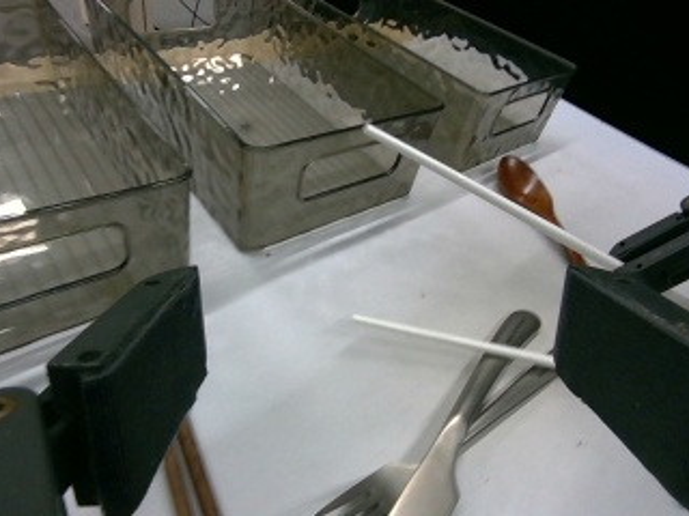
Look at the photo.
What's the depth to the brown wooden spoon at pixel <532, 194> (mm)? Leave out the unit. 373
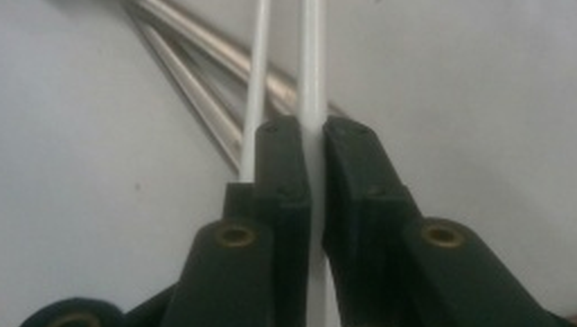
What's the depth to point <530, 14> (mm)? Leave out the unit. 185
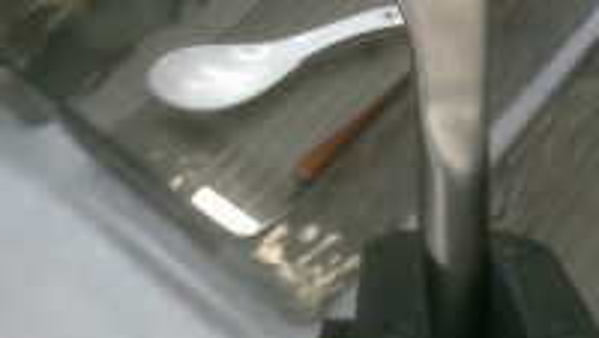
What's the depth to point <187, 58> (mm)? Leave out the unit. 325
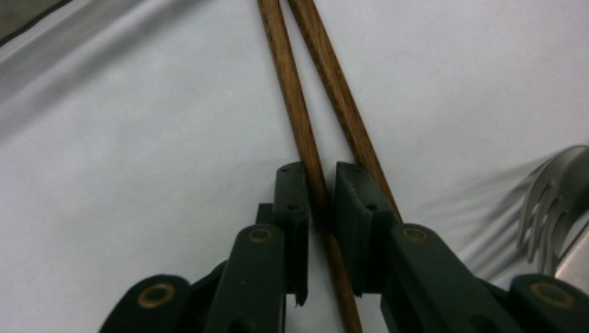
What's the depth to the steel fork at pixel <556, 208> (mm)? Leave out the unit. 106
